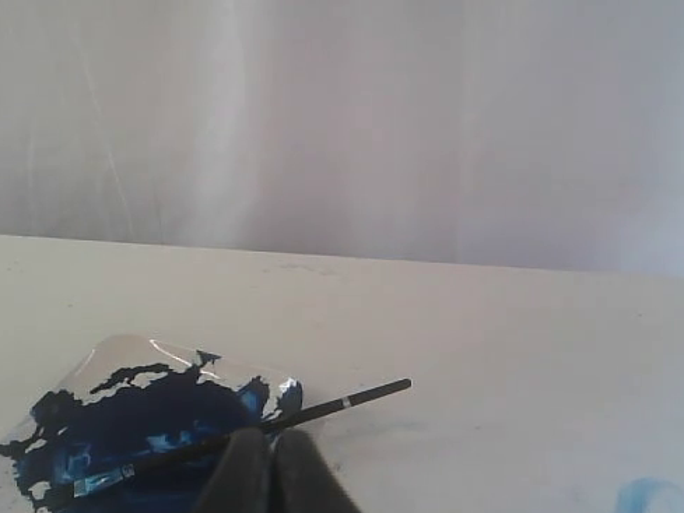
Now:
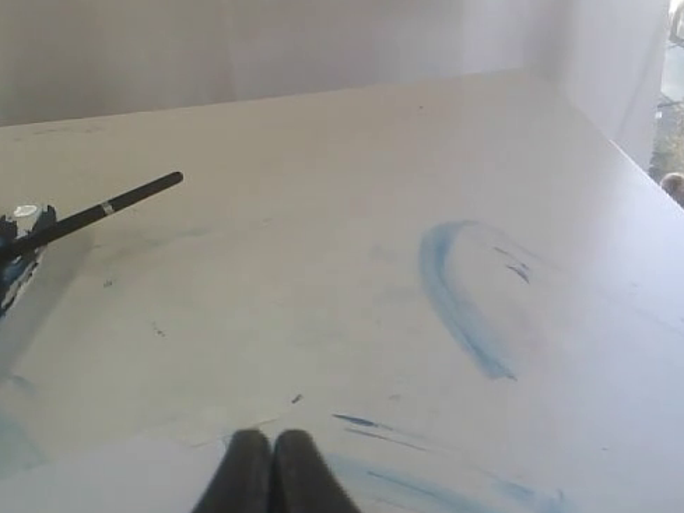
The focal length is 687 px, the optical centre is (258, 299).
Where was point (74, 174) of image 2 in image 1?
[312, 325]
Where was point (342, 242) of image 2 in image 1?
[543, 475]
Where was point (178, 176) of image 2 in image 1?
[407, 383]
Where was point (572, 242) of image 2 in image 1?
out of view
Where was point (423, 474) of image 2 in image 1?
out of view
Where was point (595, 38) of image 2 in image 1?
out of view
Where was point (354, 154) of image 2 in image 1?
[566, 363]
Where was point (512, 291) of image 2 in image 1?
out of view
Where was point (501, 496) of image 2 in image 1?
out of view
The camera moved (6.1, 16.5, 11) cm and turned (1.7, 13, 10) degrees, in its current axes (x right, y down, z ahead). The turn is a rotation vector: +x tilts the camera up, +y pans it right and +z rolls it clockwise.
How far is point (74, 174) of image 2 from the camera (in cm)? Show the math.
In image 1: (312, 325)
Lens distortion: small
With the camera's turn undone = (312, 325) rotated by (-1.7, -13, -10) degrees = (162, 350)
Disparity in y = 350 - 174 = 176 px
Pixels from centre = 350 - 299 = 51 px
Depth = (focal length * move down - pixels from centre * move ahead) / disparity = (687 * 16.5 - 51 * 11) / 176 = (11335.5 - 561) / 176 = 10774.5 / 176 = 61.2 cm
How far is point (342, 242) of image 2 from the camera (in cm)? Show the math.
In image 1: (543, 475)
Lens distortion: small
With the camera's turn undone = (543, 475) rotated by (-1.7, -13, -10) degrees = (401, 448)
Disparity in y = 448 - 242 = 206 px
Pixels from centre = 448 - 299 = 149 px
Depth = (focal length * move down - pixels from centre * move ahead) / disparity = (687 * 16.5 - 149 * 11) / 206 = (11335.5 - 1639) / 206 = 9696.5 / 206 = 47.1 cm
